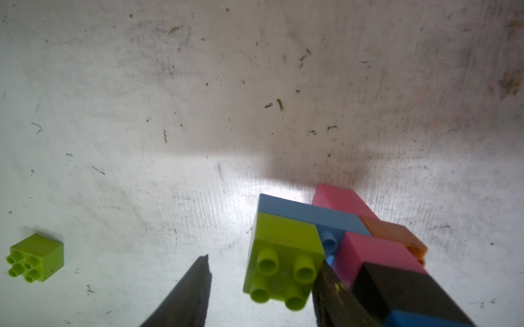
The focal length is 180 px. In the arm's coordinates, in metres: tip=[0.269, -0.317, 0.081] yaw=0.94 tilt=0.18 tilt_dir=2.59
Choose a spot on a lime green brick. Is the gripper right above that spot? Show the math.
Lime green brick: at (286, 241)
Where the gripper would land: (261, 266)
Error right in the image ≈ 0.011 m
Error up in the image ≈ 0.023 m
Image right, in the arm's axes = (cos(yaw), sin(yaw)) = (cos(0.94), sin(0.94)) = (0.590, 0.808)
Image up, in the arm's axes = (-sin(yaw), cos(yaw)) = (-0.808, 0.590)
Move = error right · image right + error up · image up = 0.011 · (0.590, 0.808) + 0.023 · (-0.808, 0.590) = (-0.012, 0.022) m
Target = tip + move = (0.269, -0.317) + (-0.012, 0.022) = (0.257, -0.295) m
Distance to move = √((-0.012)² + 0.022²) = 0.025 m
Lined up (within 0.02 m)? 0.025 ≥ 0.02, so no
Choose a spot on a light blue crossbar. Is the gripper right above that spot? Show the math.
Light blue crossbar: at (309, 215)
Where the gripper would land: (261, 266)
Error right in the image ≈ 0.026 m
Error up in the image ≈ 0.022 m
Image right, in the arm's axes = (cos(yaw), sin(yaw)) = (cos(0.94), sin(0.94)) = (0.590, 0.808)
Image up, in the arm's axes = (-sin(yaw), cos(yaw)) = (-0.808, 0.590)
Move = error right · image right + error up · image up = 0.026 · (0.590, 0.808) + 0.022 · (-0.808, 0.590) = (-0.002, 0.034) m
Target = tip + move = (0.269, -0.317) + (-0.002, 0.034) = (0.267, -0.283) m
Distance to move = √((-0.002)² + 0.034²) = 0.034 m
Lined up (within 0.02 m)? 0.034 ≥ 0.02, so no
